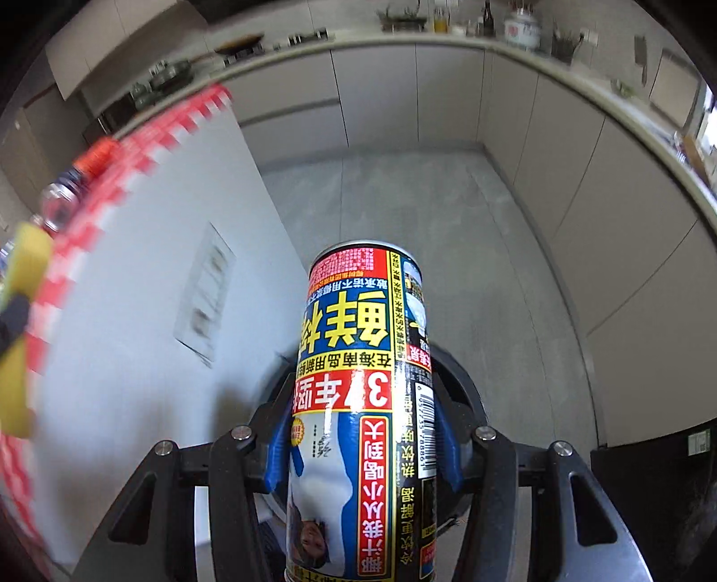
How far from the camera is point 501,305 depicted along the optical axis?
3.314 ft

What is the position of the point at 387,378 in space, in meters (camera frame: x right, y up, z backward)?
(0.009, -0.023, -0.088)

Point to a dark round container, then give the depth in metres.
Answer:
[466, 390], 0.246 metres

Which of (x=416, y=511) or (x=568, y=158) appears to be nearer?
(x=416, y=511)

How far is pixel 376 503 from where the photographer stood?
6.9 cm

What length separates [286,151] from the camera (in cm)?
151.6

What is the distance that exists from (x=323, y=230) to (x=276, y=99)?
862 millimetres

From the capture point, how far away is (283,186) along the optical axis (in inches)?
60.46

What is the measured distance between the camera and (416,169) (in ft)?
4.817

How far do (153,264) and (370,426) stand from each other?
0.299m

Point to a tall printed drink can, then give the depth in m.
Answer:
(354,331), 0.096 m

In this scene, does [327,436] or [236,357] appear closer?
[327,436]

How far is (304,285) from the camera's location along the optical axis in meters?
0.850

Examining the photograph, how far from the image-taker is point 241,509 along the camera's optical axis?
4.8cm

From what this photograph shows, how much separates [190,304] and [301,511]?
0.323m

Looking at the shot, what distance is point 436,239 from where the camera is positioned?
1198 mm

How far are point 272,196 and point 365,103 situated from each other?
788 millimetres

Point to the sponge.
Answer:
(27,255)

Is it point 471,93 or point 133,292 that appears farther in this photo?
point 471,93

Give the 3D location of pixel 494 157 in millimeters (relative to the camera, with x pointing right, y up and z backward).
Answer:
(801, 913, -1342)
